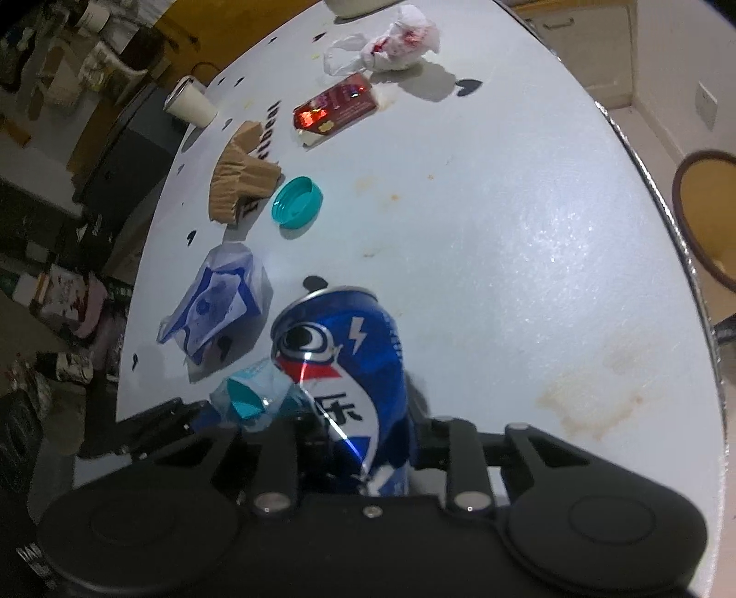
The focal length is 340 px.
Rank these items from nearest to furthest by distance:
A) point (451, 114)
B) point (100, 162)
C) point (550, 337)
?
point (550, 337) → point (451, 114) → point (100, 162)

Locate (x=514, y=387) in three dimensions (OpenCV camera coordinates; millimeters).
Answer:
(75, 37, 171)

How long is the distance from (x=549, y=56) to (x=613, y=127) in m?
0.11

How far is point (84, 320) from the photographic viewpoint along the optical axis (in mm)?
1562

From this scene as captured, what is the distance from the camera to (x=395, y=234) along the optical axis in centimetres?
24.1

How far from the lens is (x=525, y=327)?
0.582 ft

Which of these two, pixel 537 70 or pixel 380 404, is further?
pixel 537 70

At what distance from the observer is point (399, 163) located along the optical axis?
26.0 cm

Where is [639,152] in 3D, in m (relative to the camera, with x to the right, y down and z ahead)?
(0.885, -0.560, 0.788)

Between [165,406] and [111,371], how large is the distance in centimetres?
217.9

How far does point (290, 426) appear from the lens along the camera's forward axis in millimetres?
89

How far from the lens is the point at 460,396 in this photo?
0.608 feet

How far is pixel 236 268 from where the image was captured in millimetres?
260

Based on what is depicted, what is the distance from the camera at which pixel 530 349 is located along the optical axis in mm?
172

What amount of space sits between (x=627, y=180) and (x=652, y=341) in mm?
104

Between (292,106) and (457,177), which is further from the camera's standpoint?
(292,106)

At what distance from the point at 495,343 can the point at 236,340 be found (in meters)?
0.23

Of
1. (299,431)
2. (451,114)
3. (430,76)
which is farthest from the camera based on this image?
(430,76)

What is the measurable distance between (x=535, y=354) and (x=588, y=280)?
5.3cm

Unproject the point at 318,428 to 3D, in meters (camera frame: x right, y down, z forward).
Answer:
(-0.017, 0.032, 0.097)

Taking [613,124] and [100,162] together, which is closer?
[613,124]

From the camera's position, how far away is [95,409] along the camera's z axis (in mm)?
1472

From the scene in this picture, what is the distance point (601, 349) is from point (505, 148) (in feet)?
0.51
